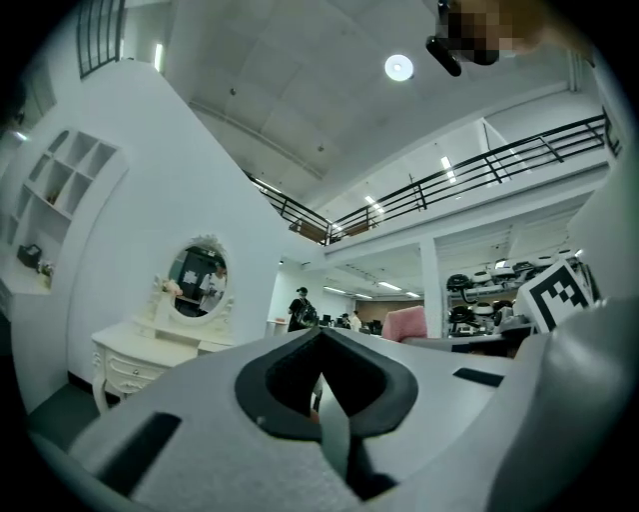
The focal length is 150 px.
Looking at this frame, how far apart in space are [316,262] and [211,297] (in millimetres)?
3109

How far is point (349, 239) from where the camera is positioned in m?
3.35

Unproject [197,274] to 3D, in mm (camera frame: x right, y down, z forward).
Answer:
(-989, 172, 1011)

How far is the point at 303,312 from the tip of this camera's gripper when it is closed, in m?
2.90

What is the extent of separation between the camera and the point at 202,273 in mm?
1037

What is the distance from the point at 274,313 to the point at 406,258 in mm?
3749

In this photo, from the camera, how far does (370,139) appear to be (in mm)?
3741

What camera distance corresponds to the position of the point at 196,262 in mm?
1016

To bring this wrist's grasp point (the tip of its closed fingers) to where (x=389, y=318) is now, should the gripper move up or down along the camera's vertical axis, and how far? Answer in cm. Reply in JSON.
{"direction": "down", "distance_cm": 2.4}

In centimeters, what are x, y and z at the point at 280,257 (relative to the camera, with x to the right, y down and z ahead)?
(-40.4, 4.4, 149.3)

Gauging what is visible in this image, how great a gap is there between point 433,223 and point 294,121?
463.8cm

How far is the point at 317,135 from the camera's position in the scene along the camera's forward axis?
13.199ft

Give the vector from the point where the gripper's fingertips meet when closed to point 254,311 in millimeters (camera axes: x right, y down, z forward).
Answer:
(-577, 451, 1082)

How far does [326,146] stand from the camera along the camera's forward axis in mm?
4331

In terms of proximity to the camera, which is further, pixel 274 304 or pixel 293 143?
pixel 293 143

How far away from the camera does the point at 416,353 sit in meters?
0.06

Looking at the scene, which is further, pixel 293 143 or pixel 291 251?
pixel 293 143

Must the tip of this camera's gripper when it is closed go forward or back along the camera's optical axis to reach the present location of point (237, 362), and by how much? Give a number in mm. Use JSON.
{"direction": "back", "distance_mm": 51}

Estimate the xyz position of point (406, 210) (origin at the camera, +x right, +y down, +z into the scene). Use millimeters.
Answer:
(1808, -890, 2823)

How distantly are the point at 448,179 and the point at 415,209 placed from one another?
0.88m

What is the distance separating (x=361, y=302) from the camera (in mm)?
5414

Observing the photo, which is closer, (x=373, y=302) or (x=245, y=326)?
(x=245, y=326)

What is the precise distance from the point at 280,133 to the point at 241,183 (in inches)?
163.94

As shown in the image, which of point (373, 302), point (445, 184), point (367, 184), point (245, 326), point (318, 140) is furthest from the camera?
point (373, 302)

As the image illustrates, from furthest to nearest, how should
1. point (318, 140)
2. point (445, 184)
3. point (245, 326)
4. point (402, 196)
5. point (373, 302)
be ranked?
point (373, 302) → point (318, 140) → point (402, 196) → point (445, 184) → point (245, 326)

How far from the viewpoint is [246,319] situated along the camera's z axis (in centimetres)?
113.0

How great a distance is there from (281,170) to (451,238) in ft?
18.80
